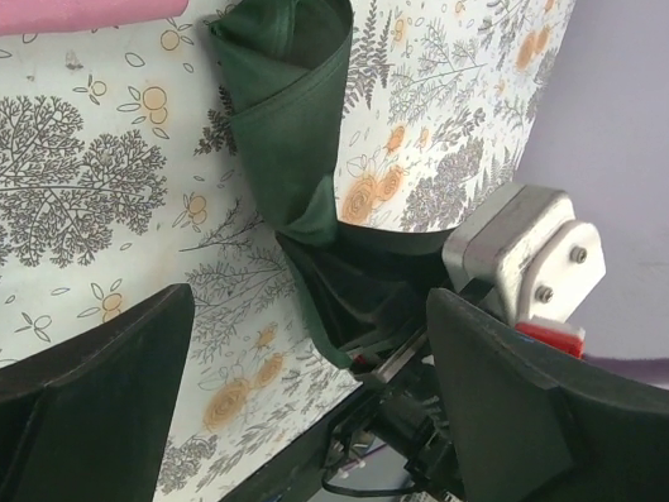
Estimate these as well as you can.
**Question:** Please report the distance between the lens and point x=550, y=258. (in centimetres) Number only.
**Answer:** 15.4

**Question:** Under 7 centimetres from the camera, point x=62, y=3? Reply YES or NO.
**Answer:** NO

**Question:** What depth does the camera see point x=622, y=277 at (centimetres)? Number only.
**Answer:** 66.1

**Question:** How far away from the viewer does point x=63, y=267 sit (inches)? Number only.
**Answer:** 7.9

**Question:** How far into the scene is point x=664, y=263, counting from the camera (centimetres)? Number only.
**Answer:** 62.7

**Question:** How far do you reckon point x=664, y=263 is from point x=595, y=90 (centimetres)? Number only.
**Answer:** 23.1

